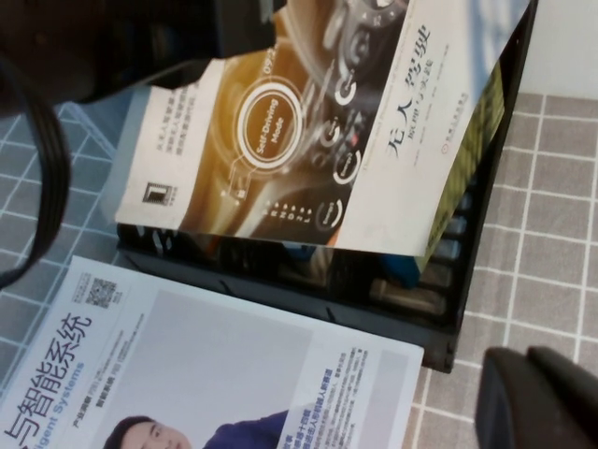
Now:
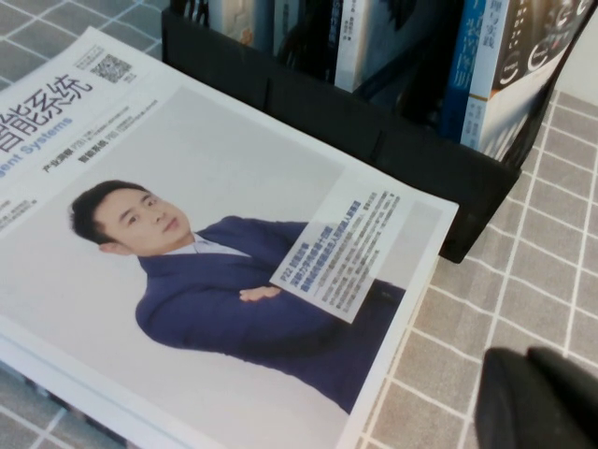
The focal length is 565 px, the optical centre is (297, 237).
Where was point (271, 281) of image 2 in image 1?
out of view
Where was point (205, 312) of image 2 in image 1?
out of view
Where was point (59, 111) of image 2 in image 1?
[72, 357]
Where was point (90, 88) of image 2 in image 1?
[89, 321]
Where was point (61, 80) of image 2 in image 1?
[66, 322]
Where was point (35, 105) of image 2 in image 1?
[53, 357]
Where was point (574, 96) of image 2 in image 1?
[563, 97]
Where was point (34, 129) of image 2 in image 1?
[58, 385]
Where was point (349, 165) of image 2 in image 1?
[316, 328]
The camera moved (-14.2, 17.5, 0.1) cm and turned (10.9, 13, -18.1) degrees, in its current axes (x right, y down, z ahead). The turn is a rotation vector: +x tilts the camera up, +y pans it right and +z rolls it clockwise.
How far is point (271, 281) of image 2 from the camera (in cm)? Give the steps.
Match in image 1: out of view, so can't triangulate
Depth: about 31.3 cm
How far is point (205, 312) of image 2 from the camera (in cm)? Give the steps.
Match in image 1: out of view, so can't triangulate
Depth: about 29.4 cm
